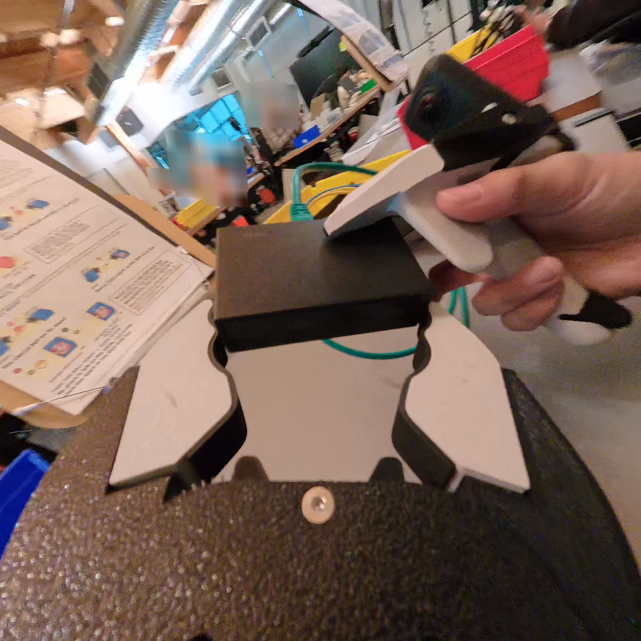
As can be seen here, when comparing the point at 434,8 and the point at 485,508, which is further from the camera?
the point at 434,8

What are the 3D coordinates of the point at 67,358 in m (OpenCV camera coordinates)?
(-0.322, 0.049, 0.343)

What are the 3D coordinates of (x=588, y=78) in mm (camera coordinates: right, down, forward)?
(504, -456, 506)

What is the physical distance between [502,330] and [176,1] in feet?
16.91

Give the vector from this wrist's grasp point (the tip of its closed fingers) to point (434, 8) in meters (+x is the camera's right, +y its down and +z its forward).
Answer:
(1.411, -3.842, 3.174)

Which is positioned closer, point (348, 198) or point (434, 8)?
point (348, 198)

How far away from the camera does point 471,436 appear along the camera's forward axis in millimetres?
65

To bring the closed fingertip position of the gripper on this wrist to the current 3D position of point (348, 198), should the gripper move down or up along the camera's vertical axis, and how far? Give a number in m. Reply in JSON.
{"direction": "up", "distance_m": 0.043}

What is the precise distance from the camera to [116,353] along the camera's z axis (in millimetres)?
367

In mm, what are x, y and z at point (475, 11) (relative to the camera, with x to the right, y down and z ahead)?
(1103, -2192, 1908)

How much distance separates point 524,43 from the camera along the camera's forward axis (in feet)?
1.66

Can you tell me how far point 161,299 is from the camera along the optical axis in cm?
42.5

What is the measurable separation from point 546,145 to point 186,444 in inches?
8.13

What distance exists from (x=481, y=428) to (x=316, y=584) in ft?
0.16

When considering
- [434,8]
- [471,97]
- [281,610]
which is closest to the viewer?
[281,610]

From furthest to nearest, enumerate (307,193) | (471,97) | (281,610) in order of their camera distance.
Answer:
(307,193) → (471,97) → (281,610)

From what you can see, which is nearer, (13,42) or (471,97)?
(471,97)

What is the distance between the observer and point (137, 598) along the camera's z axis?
3.9cm

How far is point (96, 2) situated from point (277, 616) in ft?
20.23

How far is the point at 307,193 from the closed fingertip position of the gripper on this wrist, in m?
0.58

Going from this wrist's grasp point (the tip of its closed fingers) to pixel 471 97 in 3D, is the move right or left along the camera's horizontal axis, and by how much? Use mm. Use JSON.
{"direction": "right", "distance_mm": 95}

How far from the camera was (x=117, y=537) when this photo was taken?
4.8cm

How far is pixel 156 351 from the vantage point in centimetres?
9.0

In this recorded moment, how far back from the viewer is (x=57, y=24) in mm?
3240

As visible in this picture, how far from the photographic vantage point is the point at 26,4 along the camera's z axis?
3.03 meters

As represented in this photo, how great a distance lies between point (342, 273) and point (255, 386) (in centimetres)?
30.0

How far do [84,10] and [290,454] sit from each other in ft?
19.59
